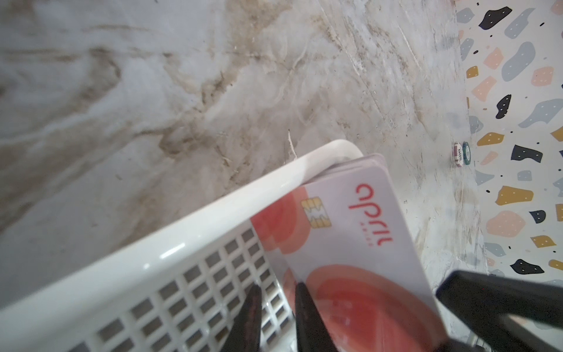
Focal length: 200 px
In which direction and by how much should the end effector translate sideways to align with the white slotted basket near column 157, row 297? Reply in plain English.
To be in line with the white slotted basket near column 157, row 297, the fingertips should slide 0.045 metres left.
